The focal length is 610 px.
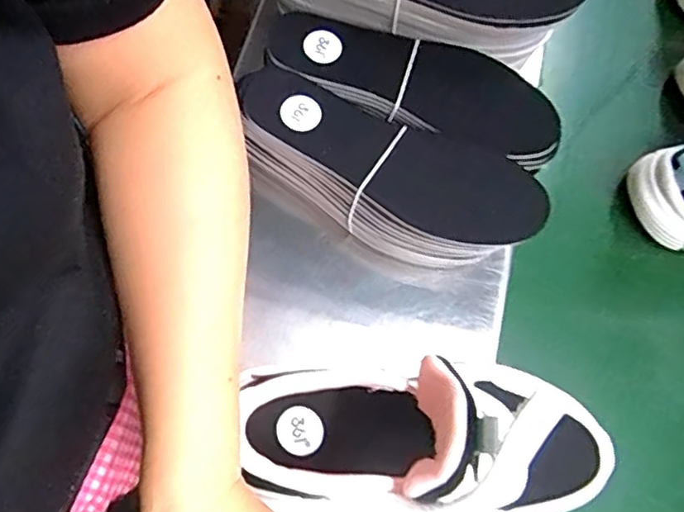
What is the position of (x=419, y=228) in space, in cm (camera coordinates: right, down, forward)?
(4.7, -1.9, 39.8)

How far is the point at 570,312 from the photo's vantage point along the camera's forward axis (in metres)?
0.477

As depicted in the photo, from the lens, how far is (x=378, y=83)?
43.3 centimetres

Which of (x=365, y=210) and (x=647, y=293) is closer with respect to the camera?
(x=365, y=210)

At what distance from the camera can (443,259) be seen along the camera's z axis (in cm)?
41.8

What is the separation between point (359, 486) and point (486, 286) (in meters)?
0.190

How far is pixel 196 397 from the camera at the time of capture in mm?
244

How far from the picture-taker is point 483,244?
39.7cm

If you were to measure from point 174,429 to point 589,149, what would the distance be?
0.425 m

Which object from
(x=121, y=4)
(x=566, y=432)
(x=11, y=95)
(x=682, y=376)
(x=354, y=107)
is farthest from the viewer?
(x=682, y=376)

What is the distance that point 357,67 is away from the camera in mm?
439

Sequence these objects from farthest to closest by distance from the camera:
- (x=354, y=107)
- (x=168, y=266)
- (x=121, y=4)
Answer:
(x=354, y=107)
(x=168, y=266)
(x=121, y=4)

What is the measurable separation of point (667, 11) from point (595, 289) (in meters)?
0.268

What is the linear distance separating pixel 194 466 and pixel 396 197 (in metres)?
0.221

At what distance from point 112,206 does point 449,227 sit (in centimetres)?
21.8

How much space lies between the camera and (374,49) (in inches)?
17.56

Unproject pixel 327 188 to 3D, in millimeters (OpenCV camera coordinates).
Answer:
(-11, -47, 415)

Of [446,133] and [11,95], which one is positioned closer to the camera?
[11,95]

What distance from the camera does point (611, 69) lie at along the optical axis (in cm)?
55.5

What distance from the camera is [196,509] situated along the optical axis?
0.236 metres

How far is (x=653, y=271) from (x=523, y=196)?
0.491 feet

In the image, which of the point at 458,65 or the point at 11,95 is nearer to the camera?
the point at 11,95

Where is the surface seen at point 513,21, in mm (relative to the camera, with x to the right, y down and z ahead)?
(111, -157, 414)
